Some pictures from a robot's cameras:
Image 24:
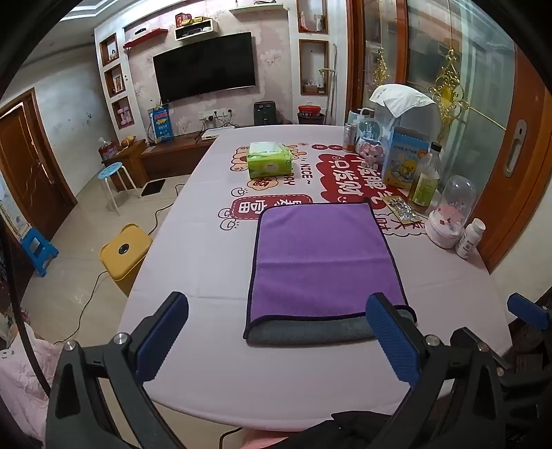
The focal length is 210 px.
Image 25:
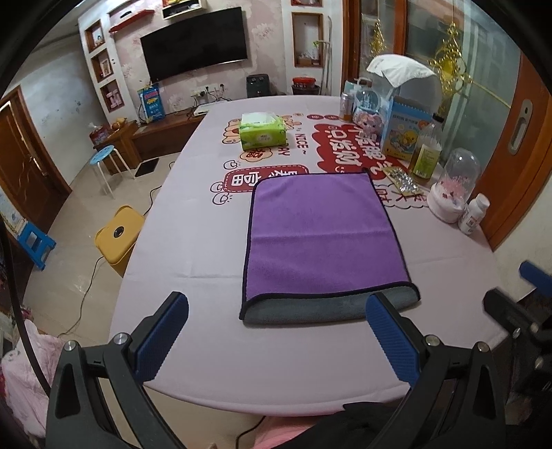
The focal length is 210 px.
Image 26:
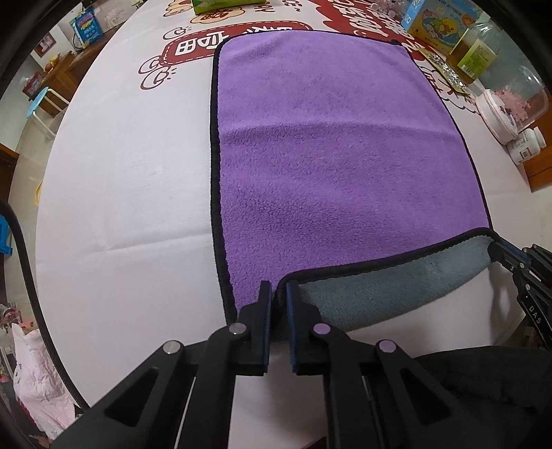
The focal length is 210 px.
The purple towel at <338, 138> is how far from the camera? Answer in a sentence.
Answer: The purple towel at <338, 138> sits about 158mm away.
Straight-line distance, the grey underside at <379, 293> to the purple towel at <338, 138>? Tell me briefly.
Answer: About 126mm.
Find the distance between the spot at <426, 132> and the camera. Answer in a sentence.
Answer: That's 167mm.
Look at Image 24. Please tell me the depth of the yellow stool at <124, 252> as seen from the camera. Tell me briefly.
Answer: 869mm or so.
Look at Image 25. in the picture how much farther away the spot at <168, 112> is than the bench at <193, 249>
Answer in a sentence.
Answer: I'd say 1613mm.
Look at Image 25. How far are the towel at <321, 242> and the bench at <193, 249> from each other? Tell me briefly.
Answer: Estimated: 248mm.
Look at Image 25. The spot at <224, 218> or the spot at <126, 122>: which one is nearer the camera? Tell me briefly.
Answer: Looks like the spot at <224, 218>.
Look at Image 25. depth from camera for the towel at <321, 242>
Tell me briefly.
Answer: Around 386mm.
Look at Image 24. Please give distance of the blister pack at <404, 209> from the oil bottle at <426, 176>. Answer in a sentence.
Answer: It's about 116mm.
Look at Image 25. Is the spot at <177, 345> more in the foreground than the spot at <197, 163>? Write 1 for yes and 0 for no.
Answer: 1
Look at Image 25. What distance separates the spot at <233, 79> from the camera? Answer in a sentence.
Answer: It's about 1789mm away.
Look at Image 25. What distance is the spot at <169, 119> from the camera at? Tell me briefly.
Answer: 1898mm, roughly.
